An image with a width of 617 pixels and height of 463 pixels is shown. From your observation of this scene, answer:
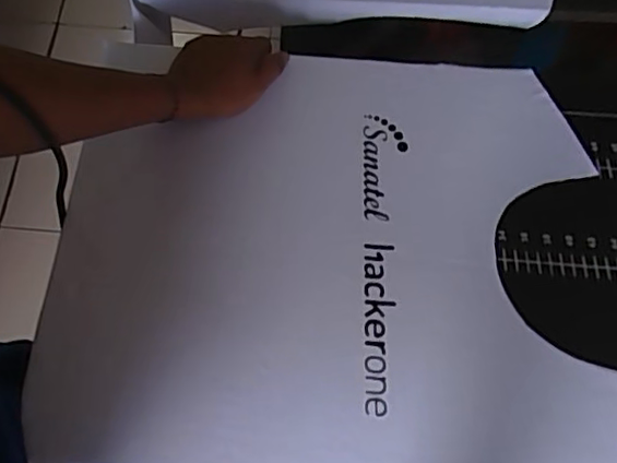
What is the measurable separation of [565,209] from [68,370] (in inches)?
18.38

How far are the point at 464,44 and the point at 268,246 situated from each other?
14.31 inches

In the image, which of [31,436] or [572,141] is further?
[572,141]

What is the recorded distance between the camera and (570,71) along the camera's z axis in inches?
29.18

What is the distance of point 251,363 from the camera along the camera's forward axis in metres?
0.546

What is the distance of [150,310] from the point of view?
551 mm

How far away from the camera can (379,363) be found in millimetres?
546

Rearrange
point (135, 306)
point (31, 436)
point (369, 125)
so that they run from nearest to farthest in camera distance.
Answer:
point (31, 436)
point (135, 306)
point (369, 125)

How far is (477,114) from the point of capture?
2.103 feet

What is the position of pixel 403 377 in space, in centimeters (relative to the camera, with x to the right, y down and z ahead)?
(7.5, 11.5, 54.4)

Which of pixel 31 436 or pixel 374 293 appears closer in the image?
pixel 31 436

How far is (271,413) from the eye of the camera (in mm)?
531

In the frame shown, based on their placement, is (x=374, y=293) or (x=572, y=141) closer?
(x=374, y=293)

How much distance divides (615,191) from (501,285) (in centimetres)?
15.7

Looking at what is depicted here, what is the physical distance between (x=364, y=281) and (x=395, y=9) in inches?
12.60

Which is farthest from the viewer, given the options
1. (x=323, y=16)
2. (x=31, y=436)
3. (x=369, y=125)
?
(x=323, y=16)

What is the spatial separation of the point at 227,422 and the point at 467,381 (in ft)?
0.647

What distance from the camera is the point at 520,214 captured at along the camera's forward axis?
0.605m

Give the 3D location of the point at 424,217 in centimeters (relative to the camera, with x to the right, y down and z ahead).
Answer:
(10.5, -1.5, 59.3)

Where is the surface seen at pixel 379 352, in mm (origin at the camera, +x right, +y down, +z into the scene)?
(57, 97, 549)

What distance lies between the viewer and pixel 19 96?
417mm

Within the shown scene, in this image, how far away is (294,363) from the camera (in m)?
0.547

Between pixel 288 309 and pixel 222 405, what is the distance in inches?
3.75
